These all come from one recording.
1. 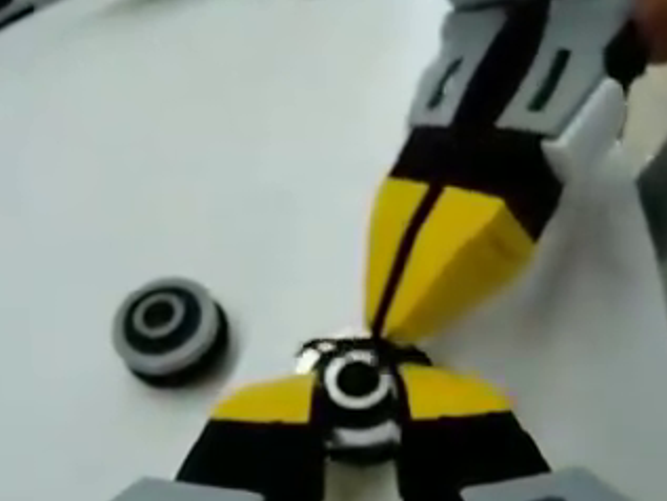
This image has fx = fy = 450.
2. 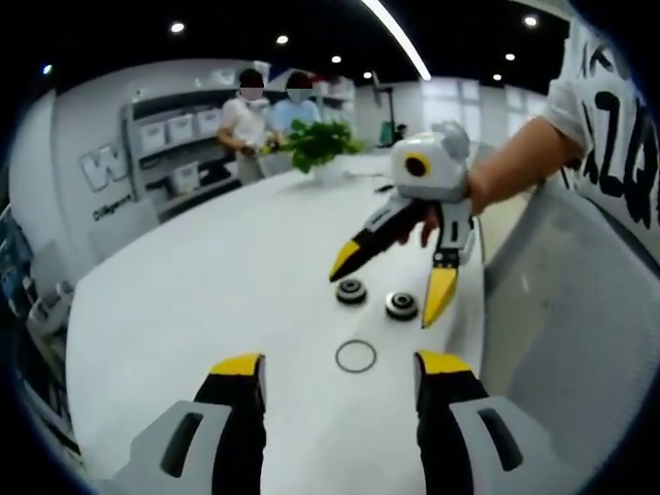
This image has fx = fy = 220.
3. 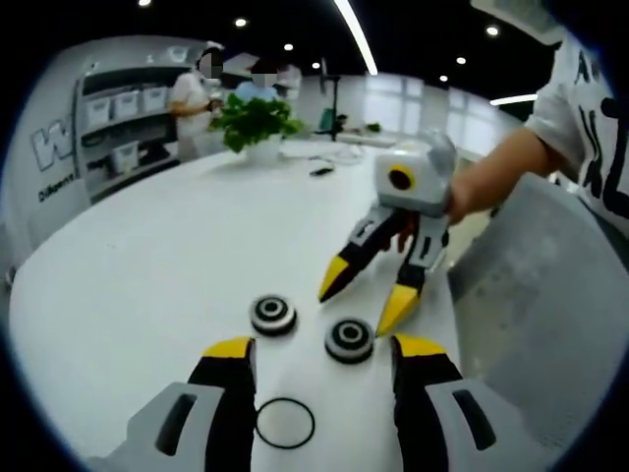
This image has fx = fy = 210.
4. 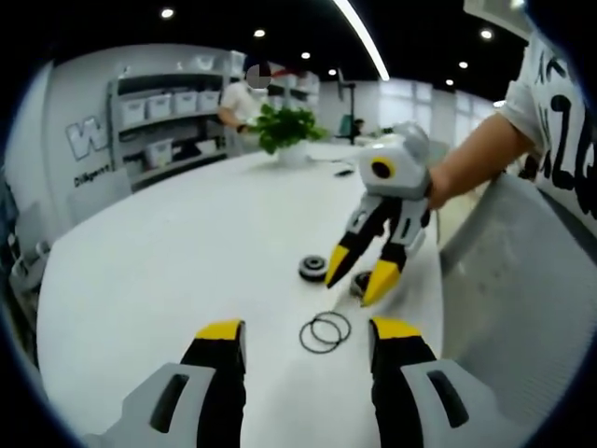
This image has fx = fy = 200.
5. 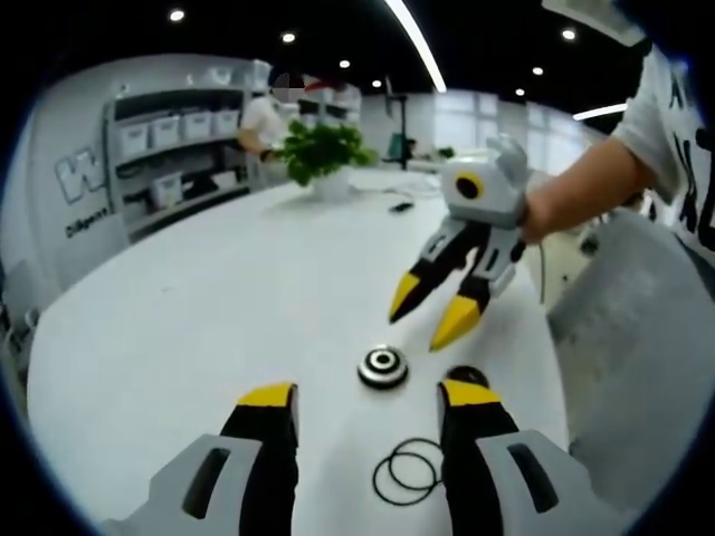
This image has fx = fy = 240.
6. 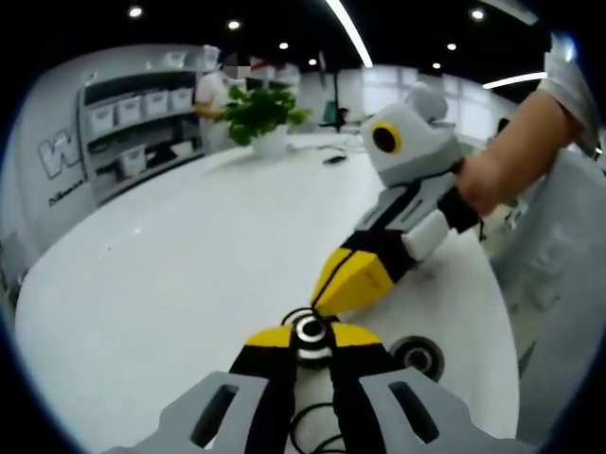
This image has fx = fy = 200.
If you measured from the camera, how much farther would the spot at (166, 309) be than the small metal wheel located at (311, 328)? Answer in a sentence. The distance from the camera to the spot at (166, 309) minus the distance to the small metal wheel located at (311, 328) comes out to 0.028 m.
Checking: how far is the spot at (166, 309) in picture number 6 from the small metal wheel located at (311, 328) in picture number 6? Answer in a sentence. A straight line from the spot at (166, 309) in picture number 6 to the small metal wheel located at (311, 328) in picture number 6 would be 0.147 m long.
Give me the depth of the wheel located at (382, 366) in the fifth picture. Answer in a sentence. The camera sees the wheel located at (382, 366) in the fifth picture at a depth of 0.189 m.
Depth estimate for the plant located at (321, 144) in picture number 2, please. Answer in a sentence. By my estimate, the plant located at (321, 144) in picture number 2 is 0.819 m from the camera.
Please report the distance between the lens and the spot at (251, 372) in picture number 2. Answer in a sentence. By my estimate, the spot at (251, 372) in picture number 2 is 0.081 m from the camera.
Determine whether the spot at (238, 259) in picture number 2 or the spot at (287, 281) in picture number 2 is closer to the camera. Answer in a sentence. Of the spot at (287, 281) in picture number 2 and the spot at (238, 259) in picture number 2, the one nearer the lens is the spot at (287, 281) in picture number 2.
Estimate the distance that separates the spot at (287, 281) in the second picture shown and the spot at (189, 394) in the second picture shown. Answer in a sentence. A straight line from the spot at (287, 281) in the second picture shown to the spot at (189, 394) in the second picture shown would be 0.237 m long.
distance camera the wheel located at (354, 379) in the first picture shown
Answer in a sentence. The wheel located at (354, 379) in the first picture shown is at a depth of 0.137 m.
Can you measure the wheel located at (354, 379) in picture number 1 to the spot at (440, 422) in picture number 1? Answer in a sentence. The segment joining the wheel located at (354, 379) in picture number 1 and the spot at (440, 422) in picture number 1 has a length of 0.054 m.
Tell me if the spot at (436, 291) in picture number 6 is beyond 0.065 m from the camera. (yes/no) yes
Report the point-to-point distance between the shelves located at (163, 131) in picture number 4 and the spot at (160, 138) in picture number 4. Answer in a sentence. The straight-line distance between the shelves located at (163, 131) in picture number 4 and the spot at (160, 138) in picture number 4 is 0.111 m.
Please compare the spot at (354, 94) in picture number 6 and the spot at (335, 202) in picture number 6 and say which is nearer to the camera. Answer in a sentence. Measured from the camera, the closer of the spot at (354, 94) in picture number 6 and the spot at (335, 202) in picture number 6 is the spot at (335, 202) in picture number 6.
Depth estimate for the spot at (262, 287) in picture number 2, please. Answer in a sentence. The spot at (262, 287) in picture number 2 is at a depth of 0.348 m.
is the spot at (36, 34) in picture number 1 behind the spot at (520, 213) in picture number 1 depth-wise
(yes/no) yes
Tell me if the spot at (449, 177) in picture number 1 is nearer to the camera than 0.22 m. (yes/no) yes
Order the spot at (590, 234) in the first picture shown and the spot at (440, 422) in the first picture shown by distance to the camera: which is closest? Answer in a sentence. Of the two, the spot at (590, 234) in the first picture shown and the spot at (440, 422) in the first picture shown, the one nearest the camera is the spot at (440, 422) in the first picture shown.
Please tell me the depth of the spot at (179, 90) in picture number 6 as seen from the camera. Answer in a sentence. Relative to the camera, the spot at (179, 90) in picture number 6 sits at a depth of 1.466 m.
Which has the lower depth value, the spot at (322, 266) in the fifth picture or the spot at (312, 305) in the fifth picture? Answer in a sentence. Looking at the spot at (322, 266) in the fifth picture and the spot at (312, 305) in the fifth picture, the camera sits closer to the spot at (312, 305) in the fifth picture.
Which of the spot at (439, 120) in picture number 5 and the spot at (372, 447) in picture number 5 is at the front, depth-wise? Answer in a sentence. Measured from the camera, the closer of the spot at (439, 120) in picture number 5 and the spot at (372, 447) in picture number 5 is the spot at (372, 447) in picture number 5.
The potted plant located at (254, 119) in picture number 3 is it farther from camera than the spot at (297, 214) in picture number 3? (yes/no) yes
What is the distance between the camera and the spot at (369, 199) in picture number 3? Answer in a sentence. The camera is separated from the spot at (369, 199) in picture number 3 by 0.491 m.
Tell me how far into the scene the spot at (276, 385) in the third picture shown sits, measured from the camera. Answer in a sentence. The estimated depth of the spot at (276, 385) in the third picture shown from the camera is 0.135 m.
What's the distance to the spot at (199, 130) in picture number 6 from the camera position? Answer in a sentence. The distance between the lens and the spot at (199, 130) in picture number 6 is 2.438 m.
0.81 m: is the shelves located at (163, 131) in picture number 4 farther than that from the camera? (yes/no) yes
